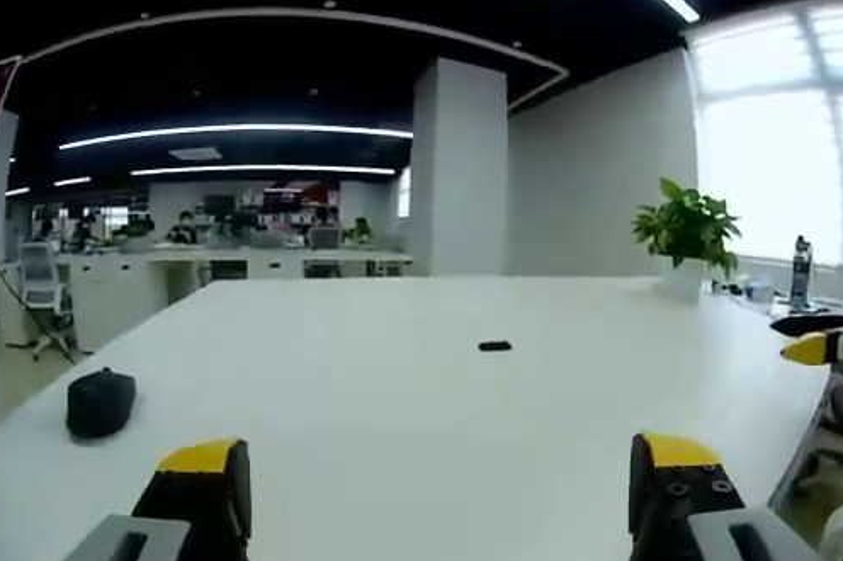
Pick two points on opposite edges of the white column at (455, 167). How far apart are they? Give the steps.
Real size: about 87.0 cm
Endpoints: (412, 166), (507, 169)
Size in pixels = sqrt((507 - 412)^2 + (169 - 166)^2) = 95 px
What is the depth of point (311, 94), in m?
3.679
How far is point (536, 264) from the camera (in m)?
3.741
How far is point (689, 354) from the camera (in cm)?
39.6
